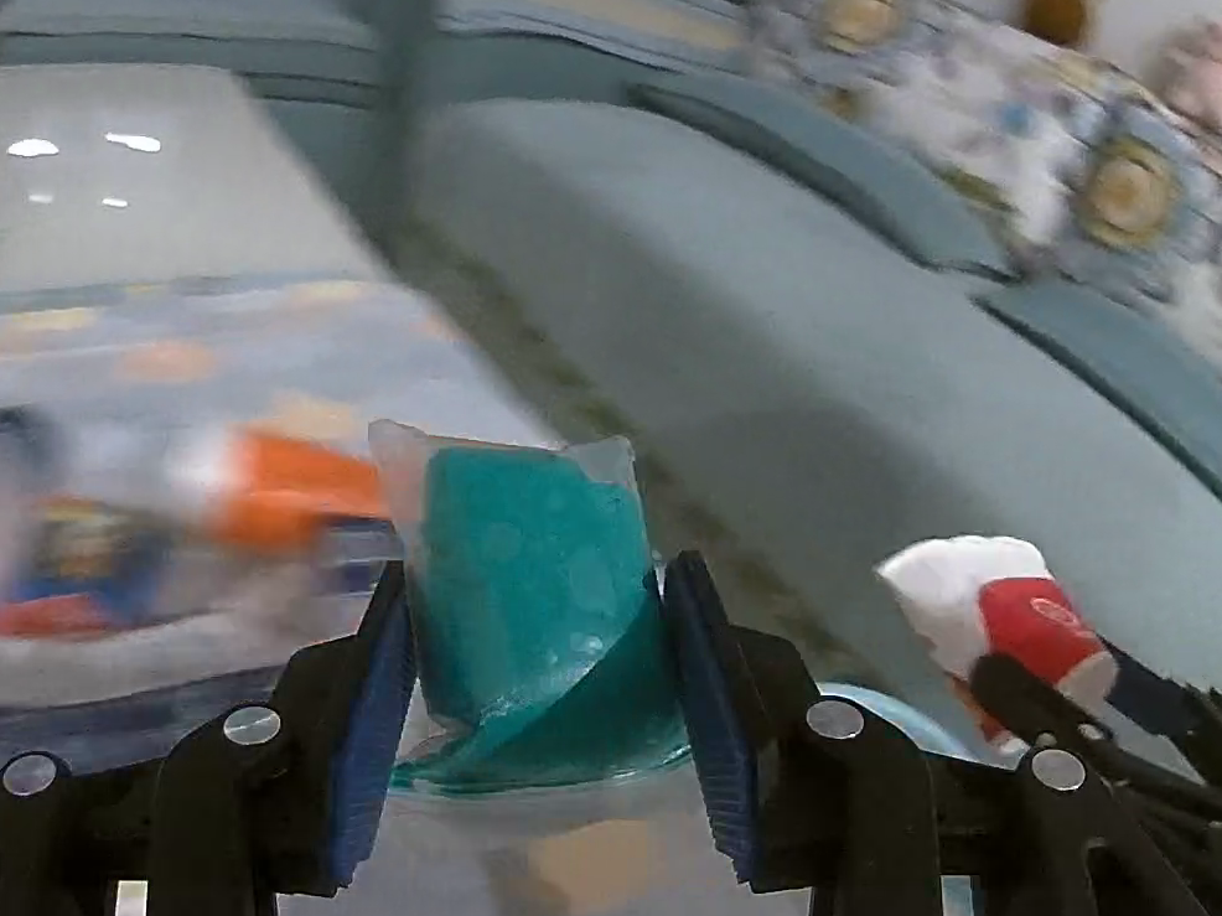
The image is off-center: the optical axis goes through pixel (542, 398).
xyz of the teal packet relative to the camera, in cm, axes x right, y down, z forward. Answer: (-0.3, 3.2, 10.1)
